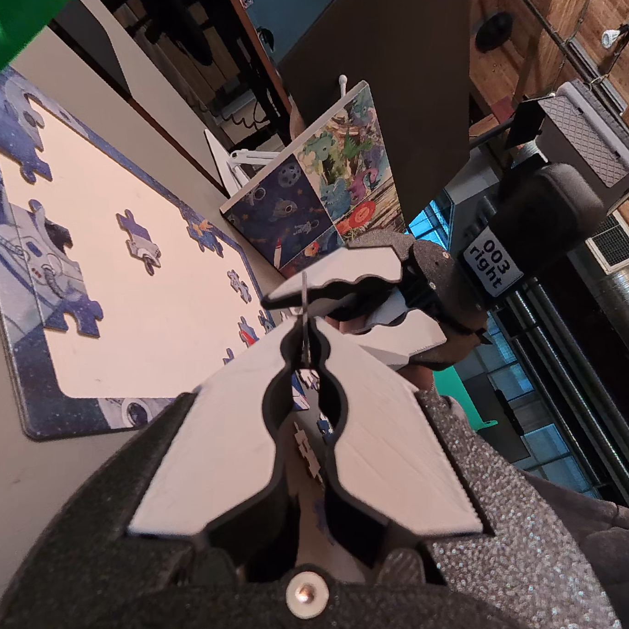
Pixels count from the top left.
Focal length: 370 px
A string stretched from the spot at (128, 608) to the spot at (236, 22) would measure 2095mm.
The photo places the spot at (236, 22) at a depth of 1709mm.
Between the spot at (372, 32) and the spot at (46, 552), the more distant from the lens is the spot at (372, 32).
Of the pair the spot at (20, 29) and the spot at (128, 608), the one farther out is the spot at (20, 29).
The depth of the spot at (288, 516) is 240mm.
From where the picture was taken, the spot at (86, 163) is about 246mm away.
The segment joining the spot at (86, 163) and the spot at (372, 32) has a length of 382mm.
